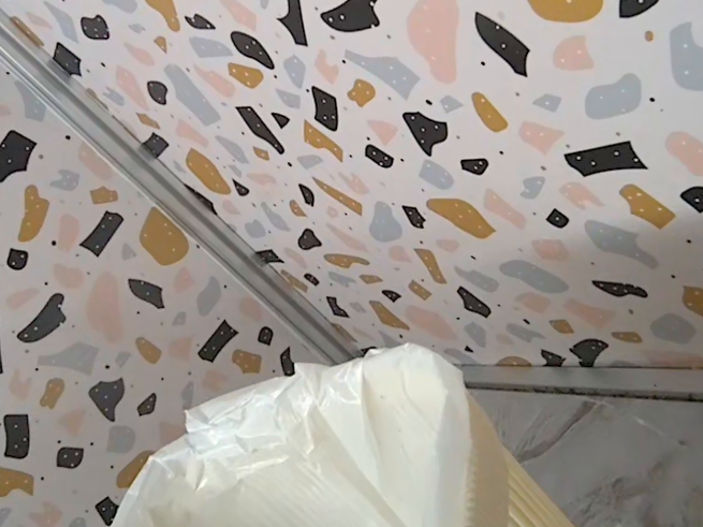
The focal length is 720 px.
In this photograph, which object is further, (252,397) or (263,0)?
(263,0)

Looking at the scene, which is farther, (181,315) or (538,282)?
(181,315)

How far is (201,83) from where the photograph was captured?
679mm

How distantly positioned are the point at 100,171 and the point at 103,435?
280mm

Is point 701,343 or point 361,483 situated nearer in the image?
point 361,483

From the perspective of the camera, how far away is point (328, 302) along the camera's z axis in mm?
907

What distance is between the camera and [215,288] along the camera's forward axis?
90.5cm

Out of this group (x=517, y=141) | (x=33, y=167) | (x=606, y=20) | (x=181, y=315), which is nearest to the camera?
(x=606, y=20)

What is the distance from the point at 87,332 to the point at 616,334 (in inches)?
22.26

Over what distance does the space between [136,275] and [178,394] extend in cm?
14.1

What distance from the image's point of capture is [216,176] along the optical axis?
806 millimetres

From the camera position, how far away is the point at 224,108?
27.35 inches

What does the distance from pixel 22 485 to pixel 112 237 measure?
0.264 m

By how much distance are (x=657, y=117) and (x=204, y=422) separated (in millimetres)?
315

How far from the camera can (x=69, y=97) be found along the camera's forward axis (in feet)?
2.649

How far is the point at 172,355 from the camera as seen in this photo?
2.864 feet

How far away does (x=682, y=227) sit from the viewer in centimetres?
49.6

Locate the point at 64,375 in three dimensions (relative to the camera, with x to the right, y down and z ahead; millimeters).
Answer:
(-317, 113, 811)

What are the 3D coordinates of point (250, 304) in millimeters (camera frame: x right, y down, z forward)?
(-129, 46, 928)

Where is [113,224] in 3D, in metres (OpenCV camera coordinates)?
(-0.278, -0.044, 0.846)

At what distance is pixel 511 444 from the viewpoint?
0.673 meters

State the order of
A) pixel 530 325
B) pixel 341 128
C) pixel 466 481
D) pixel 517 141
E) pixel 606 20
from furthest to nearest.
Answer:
pixel 530 325
pixel 341 128
pixel 517 141
pixel 606 20
pixel 466 481

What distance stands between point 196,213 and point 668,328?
542 millimetres
